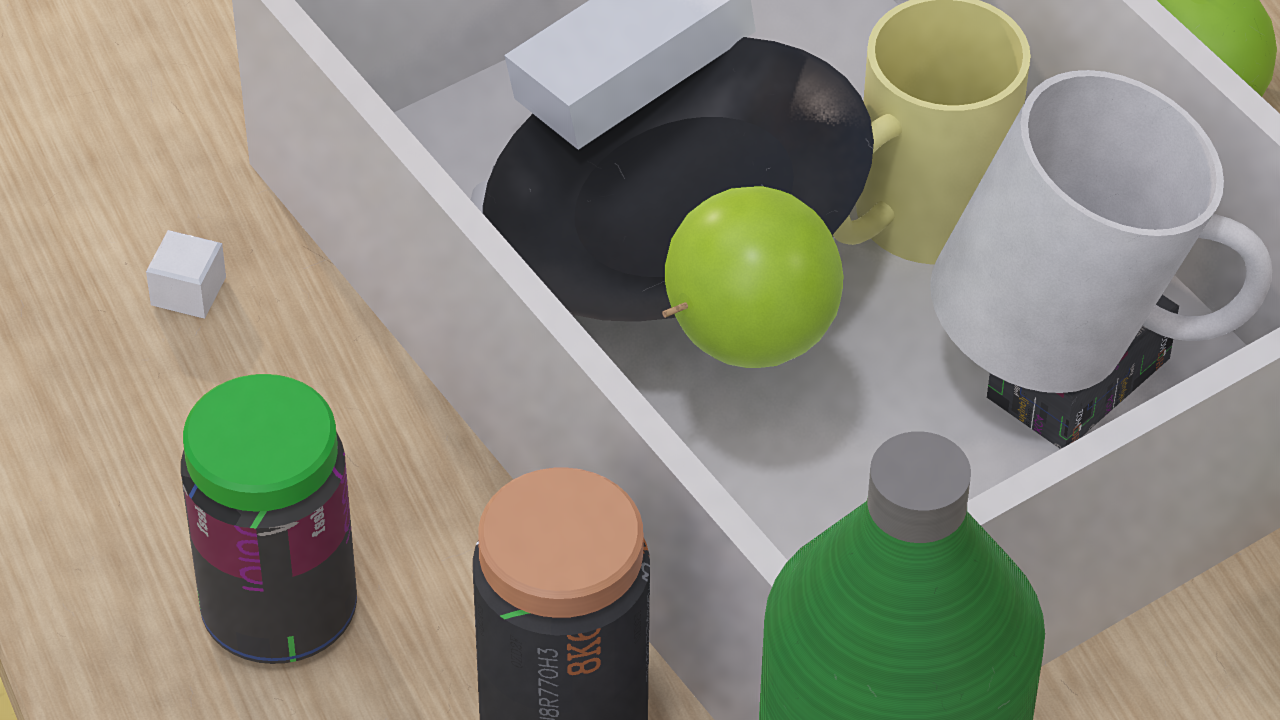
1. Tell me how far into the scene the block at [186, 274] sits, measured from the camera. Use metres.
1.5 m.
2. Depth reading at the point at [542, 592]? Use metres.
1.3 m.
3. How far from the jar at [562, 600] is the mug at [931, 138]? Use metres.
0.3 m.
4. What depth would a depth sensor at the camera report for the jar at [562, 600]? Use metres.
1.3 m.
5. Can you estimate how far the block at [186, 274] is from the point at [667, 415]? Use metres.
0.2 m.
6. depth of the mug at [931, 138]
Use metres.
1.5 m.
